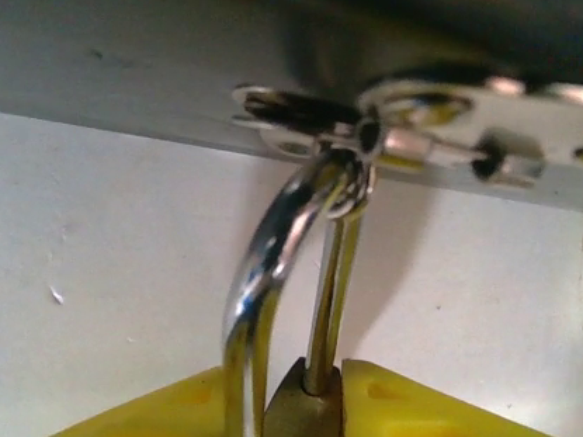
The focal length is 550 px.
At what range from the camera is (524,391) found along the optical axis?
145 mm

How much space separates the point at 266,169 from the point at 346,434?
55mm

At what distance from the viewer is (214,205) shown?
0.346 ft

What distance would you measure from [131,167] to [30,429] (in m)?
0.048

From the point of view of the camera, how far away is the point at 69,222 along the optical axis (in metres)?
0.094

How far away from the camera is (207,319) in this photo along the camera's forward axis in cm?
10.7

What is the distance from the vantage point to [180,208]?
10.3 cm

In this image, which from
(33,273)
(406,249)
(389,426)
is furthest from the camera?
(406,249)

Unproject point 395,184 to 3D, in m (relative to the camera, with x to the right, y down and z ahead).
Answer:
(0.023, -0.008, 0.123)

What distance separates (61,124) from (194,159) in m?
0.024

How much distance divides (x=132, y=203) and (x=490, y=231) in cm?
8.6

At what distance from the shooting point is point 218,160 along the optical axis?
0.105 m

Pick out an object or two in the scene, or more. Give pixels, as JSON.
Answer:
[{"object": "hasp", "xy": [462, 127]}]

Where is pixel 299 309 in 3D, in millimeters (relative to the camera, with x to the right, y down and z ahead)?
(2, 19, 115)

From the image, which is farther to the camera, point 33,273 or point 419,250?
point 419,250

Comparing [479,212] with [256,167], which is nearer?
[256,167]

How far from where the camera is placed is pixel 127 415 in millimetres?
74

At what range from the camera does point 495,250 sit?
0.137 meters
